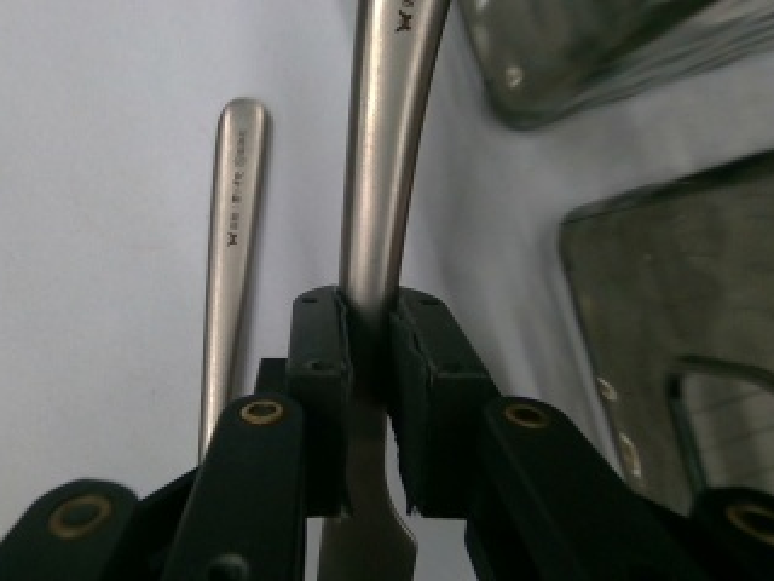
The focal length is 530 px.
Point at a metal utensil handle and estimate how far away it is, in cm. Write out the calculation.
Pixel: (243, 136)
Edge pixels: (208, 276), (246, 280)
Size in the image = sqrt((246 - 208)^2 + (280 - 276)^2) = 38 px
Actual size: about 1.0 cm
Depth = focal length * actual size / size in the image = 530 * 1.0 / 38 = 13.9 cm
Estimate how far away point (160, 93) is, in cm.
13.7
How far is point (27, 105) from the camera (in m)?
0.136
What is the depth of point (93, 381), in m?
0.135
